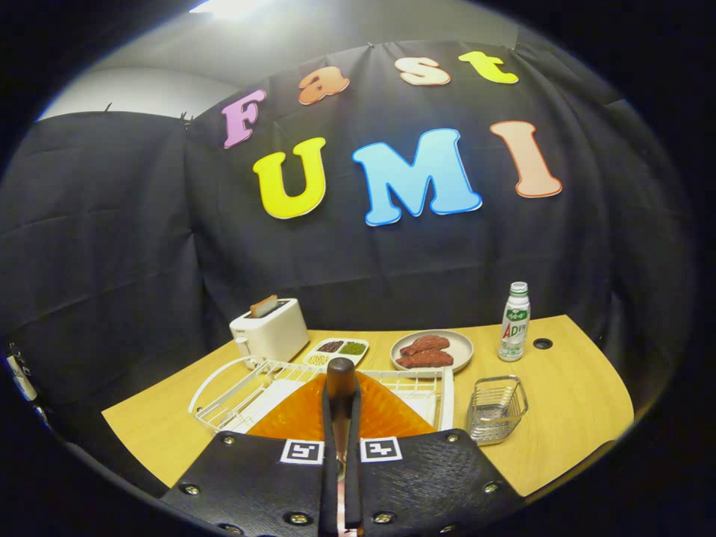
Work out how far the surface at <468, 237> is from the surface at <423, 264>.

Around 6.6 inches

Give me the direct distance from the surface at <478, 278> to the surface at <508, 345>.

Around 11.5 inches

What's the depth of the surface at <221, 412> in this frame?

Around 14.1 inches

So how much further back is the surface at <291, 251> than the surface at <478, 278>, then?

Around 7.4 inches

Is the surface at <508, 345> further away from the camera than the surface at <468, 237>?

No

Any idea how far the surface at <221, 412> is from the surface at <177, 289>?

Around 30.8 inches

Roughly how much farther back than the surface at <423, 264> is the surface at <177, 289>?

Around 5.9 inches

